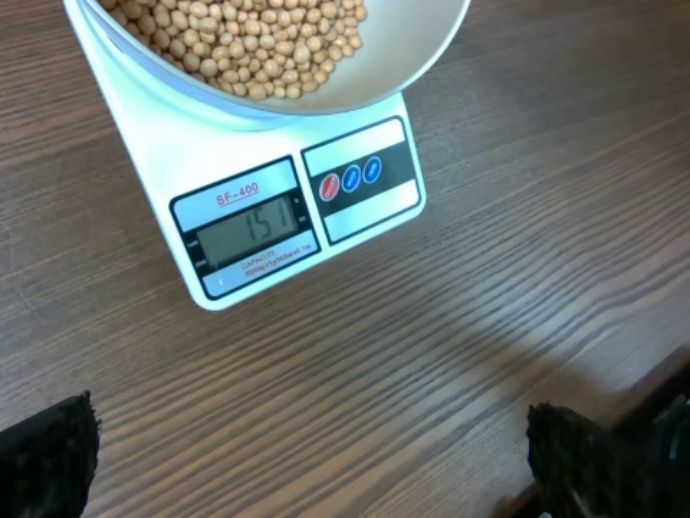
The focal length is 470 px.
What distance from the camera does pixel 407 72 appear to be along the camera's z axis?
184 mm

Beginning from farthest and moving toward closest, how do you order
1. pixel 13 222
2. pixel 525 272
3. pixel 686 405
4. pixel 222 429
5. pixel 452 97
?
pixel 686 405, pixel 525 272, pixel 452 97, pixel 222 429, pixel 13 222

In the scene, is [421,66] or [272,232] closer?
[421,66]

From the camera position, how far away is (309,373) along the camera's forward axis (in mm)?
279

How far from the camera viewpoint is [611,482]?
0.075 m

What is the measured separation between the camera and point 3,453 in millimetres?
67

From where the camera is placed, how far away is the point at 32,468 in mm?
73

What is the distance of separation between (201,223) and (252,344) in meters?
0.077

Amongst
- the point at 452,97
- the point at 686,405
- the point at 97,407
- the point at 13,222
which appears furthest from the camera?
the point at 686,405

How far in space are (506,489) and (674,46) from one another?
40.4 cm

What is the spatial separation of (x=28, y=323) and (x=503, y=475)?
1.096 ft

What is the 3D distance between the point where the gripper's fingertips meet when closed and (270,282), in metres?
0.160

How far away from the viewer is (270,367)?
0.879 feet

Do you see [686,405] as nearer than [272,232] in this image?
No

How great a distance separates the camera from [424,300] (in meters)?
0.314

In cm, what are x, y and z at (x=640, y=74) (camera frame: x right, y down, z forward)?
(24.9, -15.6, 40.1)

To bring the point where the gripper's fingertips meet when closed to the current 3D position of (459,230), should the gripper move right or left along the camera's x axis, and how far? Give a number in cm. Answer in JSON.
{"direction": "right", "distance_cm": 8.3}

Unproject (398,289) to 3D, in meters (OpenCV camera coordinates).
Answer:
(0.034, 0.020, 0.304)

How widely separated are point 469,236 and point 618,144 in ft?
0.571

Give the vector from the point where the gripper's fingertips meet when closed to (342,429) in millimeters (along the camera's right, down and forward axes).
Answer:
(3, 73, 197)

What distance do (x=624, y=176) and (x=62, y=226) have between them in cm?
41.6

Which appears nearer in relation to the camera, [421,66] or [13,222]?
[421,66]

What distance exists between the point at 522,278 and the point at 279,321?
0.191 meters

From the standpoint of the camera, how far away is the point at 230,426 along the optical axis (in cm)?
25.9

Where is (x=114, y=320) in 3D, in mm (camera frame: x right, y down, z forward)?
(-116, 31, 228)

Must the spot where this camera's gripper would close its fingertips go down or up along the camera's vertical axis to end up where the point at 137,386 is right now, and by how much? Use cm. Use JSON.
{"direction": "down", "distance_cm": 3.2}

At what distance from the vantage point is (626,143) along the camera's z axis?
398mm
